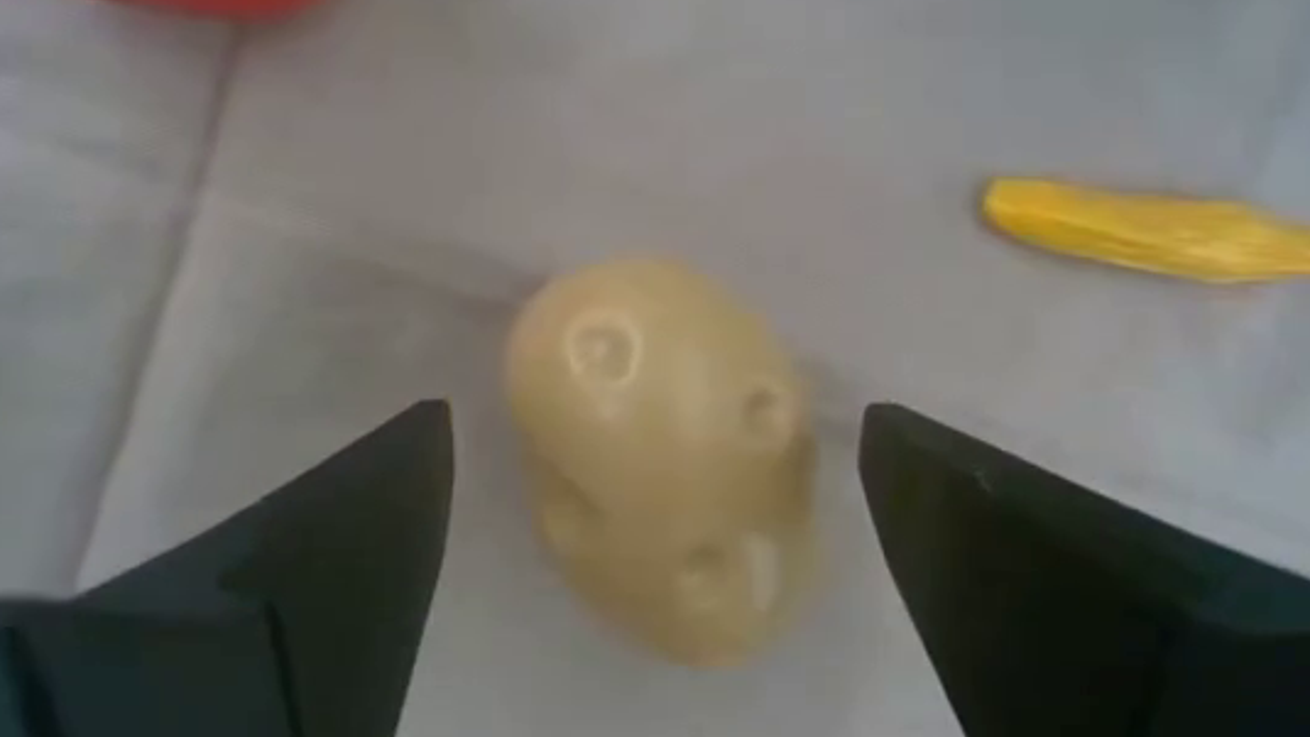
the tan potato near x=655, y=392 camera range (cm): 10.7
real length of the tan potato near x=655, y=392 (cm): 6.0
the tan potato near x=655, y=392 physical width (cm): 4.0
